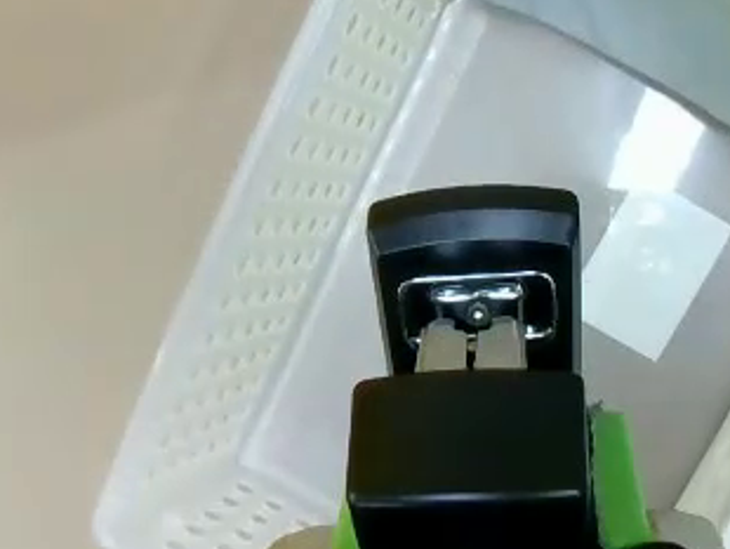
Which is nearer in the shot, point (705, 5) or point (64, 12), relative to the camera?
point (705, 5)

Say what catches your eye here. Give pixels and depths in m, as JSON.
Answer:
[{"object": "stapler", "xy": [474, 290], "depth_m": 0.128}, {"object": "basket", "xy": [302, 246], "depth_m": 0.266}]

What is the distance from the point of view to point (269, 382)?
0.296 m

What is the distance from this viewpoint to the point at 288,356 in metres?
0.297

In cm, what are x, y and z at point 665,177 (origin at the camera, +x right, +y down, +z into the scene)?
(9.5, -3.0, 25.8)

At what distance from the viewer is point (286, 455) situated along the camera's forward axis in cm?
30.3

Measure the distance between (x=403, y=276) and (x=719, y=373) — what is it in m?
0.171

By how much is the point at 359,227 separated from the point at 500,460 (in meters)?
0.194

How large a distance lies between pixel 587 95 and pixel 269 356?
135mm

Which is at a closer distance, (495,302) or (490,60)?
(495,302)

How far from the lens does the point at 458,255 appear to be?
0.125m

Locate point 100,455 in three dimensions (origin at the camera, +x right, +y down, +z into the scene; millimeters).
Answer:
(-107, 73, 328)

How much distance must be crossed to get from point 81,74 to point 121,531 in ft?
0.571

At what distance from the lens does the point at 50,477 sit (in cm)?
33.6

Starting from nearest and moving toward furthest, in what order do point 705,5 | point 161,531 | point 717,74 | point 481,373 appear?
1. point 481,373
2. point 705,5
3. point 717,74
4. point 161,531

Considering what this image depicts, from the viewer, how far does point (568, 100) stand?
10.41 inches

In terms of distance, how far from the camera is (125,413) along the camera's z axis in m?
0.323

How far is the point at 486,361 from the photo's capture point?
12.2cm
